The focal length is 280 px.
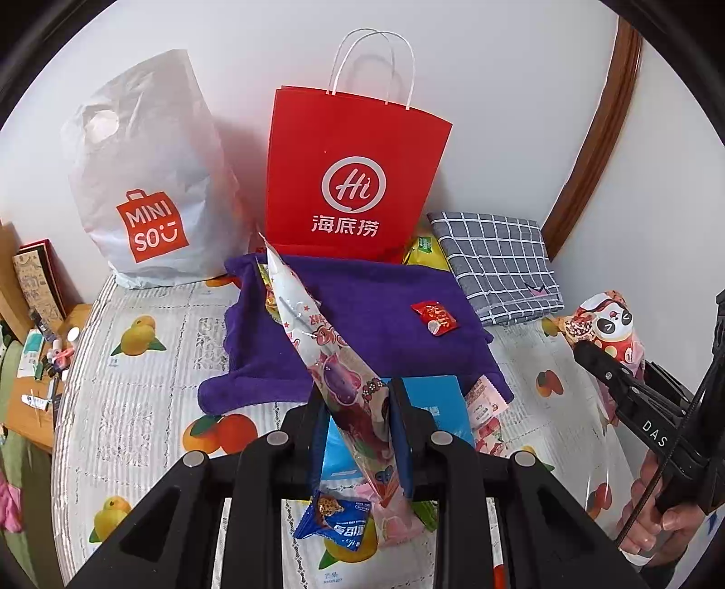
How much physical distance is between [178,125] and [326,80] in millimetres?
241

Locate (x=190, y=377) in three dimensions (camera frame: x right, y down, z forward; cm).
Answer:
(-19.1, 7.1, 27.3)

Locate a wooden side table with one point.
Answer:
(30, 420)

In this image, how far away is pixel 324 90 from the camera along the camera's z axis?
308 mm

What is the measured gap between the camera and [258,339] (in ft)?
1.05

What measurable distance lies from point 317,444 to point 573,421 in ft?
1.57

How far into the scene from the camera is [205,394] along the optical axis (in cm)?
24.3

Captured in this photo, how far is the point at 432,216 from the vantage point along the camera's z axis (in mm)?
485

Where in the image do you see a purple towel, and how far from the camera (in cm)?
(363, 317), 39.2 cm

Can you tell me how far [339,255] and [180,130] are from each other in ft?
0.95

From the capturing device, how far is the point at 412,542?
204 millimetres

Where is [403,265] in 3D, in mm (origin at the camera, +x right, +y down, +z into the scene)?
(75, -80, 444)

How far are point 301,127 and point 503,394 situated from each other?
1.402 ft

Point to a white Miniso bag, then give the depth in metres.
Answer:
[145, 181], 0.217 metres

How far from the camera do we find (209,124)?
23.8 cm

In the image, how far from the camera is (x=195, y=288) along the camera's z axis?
360 millimetres

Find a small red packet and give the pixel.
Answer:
(435, 317)

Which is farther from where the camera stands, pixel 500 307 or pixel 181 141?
pixel 500 307

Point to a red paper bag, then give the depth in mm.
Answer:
(349, 181), 330 mm

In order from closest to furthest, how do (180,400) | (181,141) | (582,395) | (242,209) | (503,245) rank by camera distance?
1. (181,141)
2. (180,400)
3. (242,209)
4. (582,395)
5. (503,245)

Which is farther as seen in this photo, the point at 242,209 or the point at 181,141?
the point at 242,209

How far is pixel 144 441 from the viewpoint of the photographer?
20.6cm
